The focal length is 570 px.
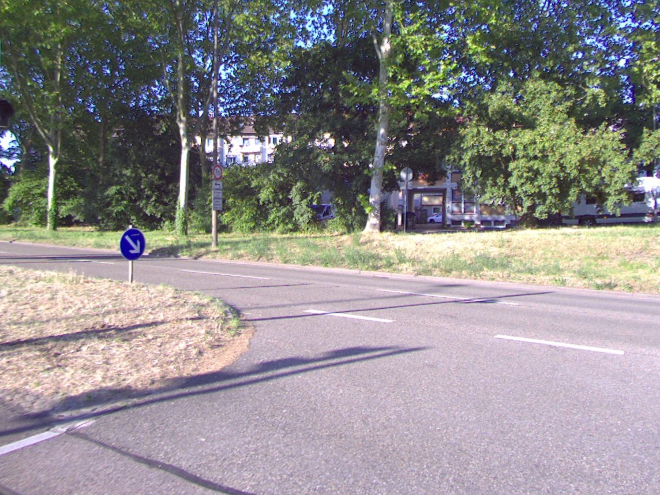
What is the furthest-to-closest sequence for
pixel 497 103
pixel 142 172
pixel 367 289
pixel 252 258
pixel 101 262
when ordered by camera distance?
pixel 142 172, pixel 497 103, pixel 252 258, pixel 101 262, pixel 367 289

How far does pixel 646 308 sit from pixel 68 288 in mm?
10626

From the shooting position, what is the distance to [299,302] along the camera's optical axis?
394 inches

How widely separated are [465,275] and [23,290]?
11.1 metres

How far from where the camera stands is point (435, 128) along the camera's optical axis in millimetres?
25838

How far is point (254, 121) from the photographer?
1675 inches

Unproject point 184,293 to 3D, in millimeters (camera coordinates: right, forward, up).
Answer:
(-2486, 9644, -764)

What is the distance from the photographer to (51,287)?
986 centimetres

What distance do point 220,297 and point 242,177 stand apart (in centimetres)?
2527

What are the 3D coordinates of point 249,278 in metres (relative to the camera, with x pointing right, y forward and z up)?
(-1.93, 13.56, -0.72)

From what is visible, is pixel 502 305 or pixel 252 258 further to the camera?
pixel 252 258

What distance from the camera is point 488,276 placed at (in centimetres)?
1574

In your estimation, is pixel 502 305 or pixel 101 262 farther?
pixel 101 262

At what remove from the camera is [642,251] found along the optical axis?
17361 millimetres

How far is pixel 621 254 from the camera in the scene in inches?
676

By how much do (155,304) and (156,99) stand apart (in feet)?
110

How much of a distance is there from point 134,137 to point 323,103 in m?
15.5

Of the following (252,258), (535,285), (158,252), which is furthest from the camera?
(158,252)

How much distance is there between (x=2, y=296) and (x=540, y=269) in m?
12.8

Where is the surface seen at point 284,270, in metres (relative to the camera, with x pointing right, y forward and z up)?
(-1.30, 16.23, -0.63)

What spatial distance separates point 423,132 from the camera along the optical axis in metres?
28.1

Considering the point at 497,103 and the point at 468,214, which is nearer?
the point at 497,103

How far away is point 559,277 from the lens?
1507 cm
